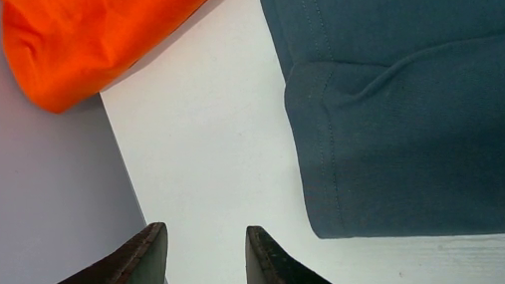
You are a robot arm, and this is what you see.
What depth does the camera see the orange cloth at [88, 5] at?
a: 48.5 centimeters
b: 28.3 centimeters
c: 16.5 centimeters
b

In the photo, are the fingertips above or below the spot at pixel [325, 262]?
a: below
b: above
b

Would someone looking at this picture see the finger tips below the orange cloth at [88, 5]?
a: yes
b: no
a

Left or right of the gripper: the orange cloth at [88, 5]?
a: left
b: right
a

